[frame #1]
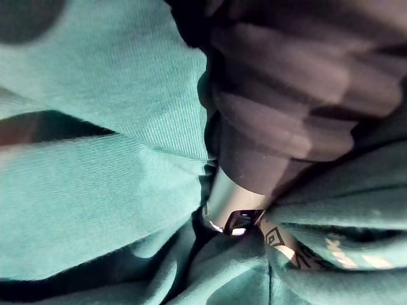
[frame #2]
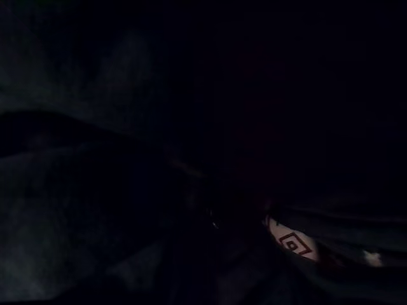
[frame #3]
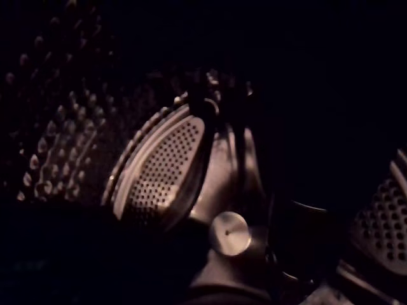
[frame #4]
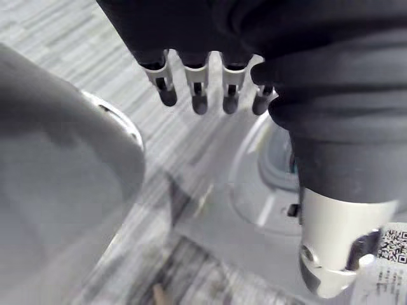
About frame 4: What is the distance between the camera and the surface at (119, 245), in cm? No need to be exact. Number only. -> 49
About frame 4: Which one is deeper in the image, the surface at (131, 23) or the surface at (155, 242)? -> surface at (155, 242)
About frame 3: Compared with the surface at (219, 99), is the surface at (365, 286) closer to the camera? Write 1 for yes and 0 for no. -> 1
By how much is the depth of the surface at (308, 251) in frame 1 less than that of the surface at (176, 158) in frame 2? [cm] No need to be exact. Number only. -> 4
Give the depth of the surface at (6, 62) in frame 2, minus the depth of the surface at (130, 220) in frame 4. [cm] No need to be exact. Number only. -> -45
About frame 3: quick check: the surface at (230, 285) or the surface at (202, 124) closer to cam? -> surface at (230, 285)
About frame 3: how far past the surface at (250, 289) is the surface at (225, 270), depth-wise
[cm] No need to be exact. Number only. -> 4
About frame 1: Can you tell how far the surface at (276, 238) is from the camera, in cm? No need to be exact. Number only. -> 7
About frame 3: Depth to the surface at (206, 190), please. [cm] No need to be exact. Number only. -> 11
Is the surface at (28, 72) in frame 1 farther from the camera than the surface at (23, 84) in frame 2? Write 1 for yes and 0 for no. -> 0
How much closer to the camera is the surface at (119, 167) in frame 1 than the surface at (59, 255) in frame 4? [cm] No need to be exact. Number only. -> 7
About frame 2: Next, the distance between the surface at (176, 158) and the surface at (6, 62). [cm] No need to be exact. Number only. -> 7
